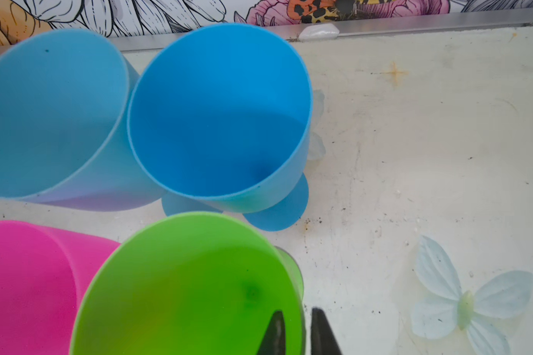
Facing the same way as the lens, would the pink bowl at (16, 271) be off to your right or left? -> left
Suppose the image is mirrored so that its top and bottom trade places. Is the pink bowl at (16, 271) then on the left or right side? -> left
